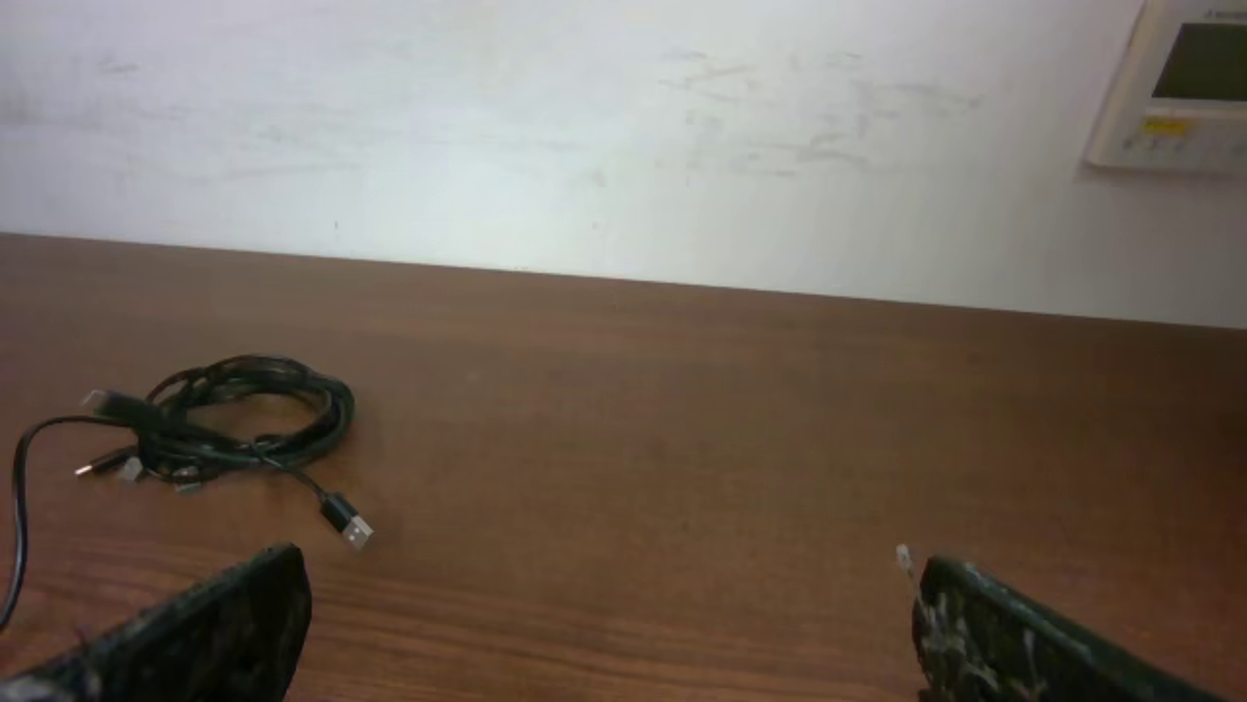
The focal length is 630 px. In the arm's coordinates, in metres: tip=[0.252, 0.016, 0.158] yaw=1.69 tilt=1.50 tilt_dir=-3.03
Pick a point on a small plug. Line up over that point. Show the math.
Small plug: pixel (340, 513)
Going straight down, the gripper lands: below the image
Gap right in the image ≈ -0.140 m
Gap up in the image ≈ 0.177 m
Image right, in the arm's axes = (cos(yaw), sin(yaw)) = (cos(1.69), sin(1.69)) = (-0.119, 0.993)
Image up, in the arm's axes = (-sin(yaw), cos(yaw)) = (-0.993, -0.119)
Move = gap right × image right + gap up × image up = -0.140 × (-0.119, 0.993) + 0.177 × (-0.993, -0.119) = (-0.159, -0.160) m
New position = tip + move = (0.252, 0.016) + (-0.159, -0.160) = (0.093, -0.144) m
Distance to move = √((-0.159)² + (-0.160)²) = 0.226 m
Lined up before moving (within 0.02 m)? 0.226 ≥ 0.02, so no
